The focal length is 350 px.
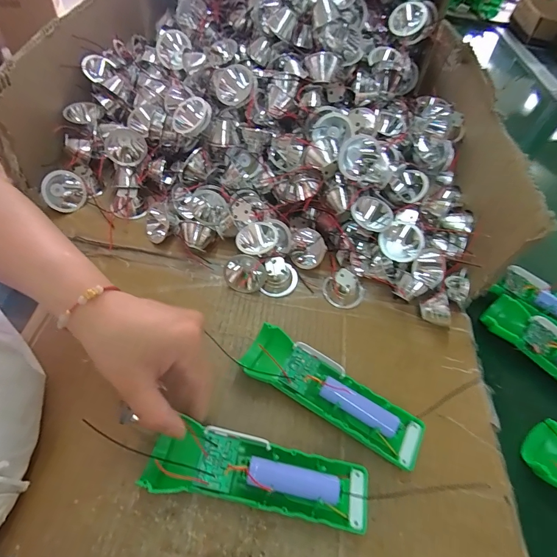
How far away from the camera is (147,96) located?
0.403 m

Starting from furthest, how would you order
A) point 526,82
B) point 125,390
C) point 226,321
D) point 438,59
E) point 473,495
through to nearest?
point 526,82
point 438,59
point 226,321
point 473,495
point 125,390

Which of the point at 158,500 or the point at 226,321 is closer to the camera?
the point at 158,500

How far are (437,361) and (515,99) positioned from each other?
993mm

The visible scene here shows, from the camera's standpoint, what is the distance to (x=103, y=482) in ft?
0.836

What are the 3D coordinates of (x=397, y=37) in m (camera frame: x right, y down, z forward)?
(0.147, -0.296, 0.427)

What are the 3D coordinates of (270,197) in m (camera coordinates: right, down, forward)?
(-0.009, -0.095, 0.407)

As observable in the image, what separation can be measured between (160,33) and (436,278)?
440 millimetres

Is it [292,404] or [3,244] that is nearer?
[3,244]

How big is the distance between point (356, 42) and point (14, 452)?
0.487 m

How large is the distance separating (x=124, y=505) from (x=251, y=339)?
16.1cm

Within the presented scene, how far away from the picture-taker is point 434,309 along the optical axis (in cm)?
34.8

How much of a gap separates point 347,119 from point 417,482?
1.095ft

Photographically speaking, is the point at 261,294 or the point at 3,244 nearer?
the point at 3,244

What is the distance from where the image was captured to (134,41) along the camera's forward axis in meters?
0.445

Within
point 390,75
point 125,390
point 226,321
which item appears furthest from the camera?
point 390,75

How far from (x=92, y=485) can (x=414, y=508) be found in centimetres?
23.8

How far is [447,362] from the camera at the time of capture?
335 millimetres

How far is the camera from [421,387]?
0.321 metres

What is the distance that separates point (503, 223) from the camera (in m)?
0.328

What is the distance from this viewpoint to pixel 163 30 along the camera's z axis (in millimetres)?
427

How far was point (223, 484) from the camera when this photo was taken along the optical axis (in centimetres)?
24.1

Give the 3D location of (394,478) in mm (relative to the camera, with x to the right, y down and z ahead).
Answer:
(91, 156, 271)
